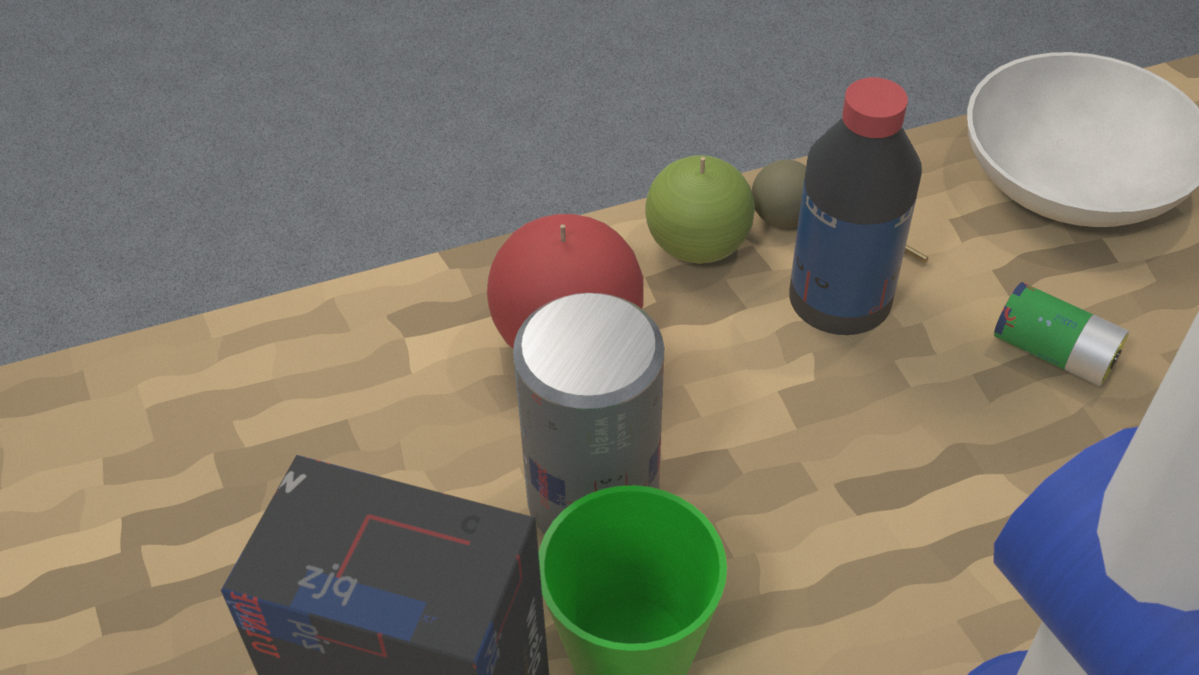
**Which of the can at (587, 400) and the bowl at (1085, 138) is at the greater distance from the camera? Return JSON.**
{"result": "bowl"}

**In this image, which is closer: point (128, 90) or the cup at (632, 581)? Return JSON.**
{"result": "cup at (632, 581)"}

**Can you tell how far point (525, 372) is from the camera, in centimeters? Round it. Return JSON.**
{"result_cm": 59}

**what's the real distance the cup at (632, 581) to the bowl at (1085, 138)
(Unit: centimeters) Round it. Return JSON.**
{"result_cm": 43}

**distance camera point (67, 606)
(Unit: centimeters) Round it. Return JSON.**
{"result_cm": 65}

